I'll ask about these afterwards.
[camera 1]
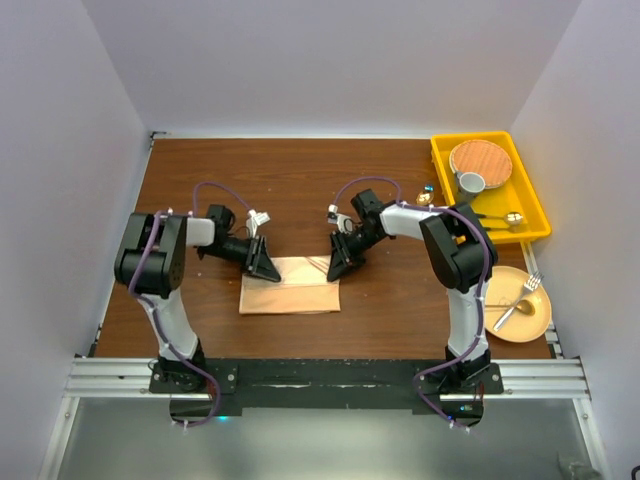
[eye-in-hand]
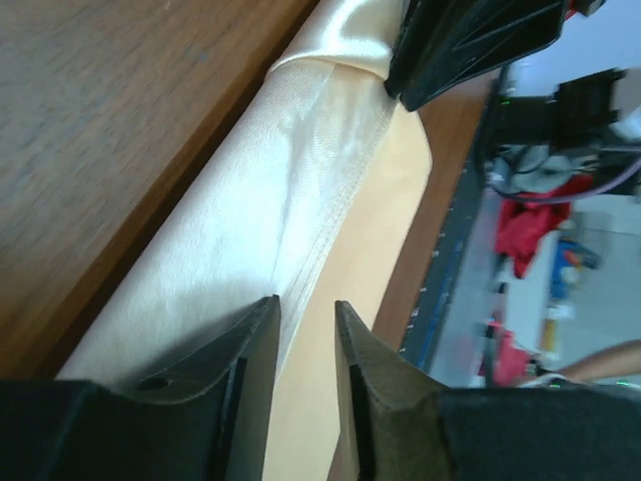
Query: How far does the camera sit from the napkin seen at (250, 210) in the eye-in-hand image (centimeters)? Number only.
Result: 13.1
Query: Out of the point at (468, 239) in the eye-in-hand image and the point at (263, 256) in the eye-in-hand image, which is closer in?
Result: point at (263, 256) in the eye-in-hand image
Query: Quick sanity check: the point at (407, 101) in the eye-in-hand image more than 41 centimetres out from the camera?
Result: No.
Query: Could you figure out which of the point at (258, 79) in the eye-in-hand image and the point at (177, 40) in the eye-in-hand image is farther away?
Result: point at (258, 79) in the eye-in-hand image
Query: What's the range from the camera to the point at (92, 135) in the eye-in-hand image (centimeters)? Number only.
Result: 8.8
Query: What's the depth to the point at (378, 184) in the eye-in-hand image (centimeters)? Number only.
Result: 22.2
